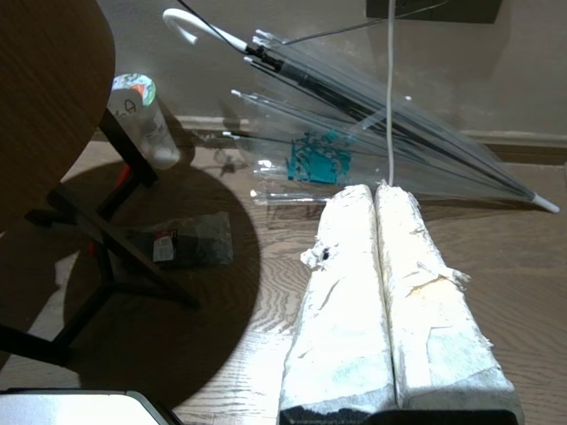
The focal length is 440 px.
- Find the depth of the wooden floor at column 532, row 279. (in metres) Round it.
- 0.71 metres
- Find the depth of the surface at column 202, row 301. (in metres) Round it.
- 0.77 metres
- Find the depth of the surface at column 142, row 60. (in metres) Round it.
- 0.75 metres
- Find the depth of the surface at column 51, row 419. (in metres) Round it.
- 0.47 metres
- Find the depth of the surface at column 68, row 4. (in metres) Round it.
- 0.36 metres
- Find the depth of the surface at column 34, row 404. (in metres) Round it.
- 0.48 metres
